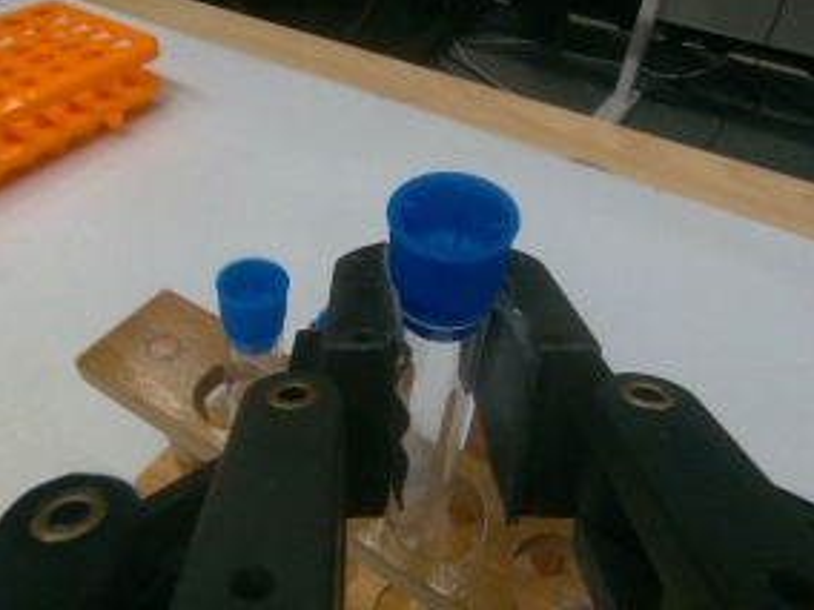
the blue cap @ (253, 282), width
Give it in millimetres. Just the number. 14
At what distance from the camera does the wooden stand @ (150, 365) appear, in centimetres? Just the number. 17.2
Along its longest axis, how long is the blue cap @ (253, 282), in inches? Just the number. 0.8
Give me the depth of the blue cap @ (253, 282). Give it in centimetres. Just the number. 14.2
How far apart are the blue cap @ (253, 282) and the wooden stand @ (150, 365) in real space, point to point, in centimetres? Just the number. 5.1
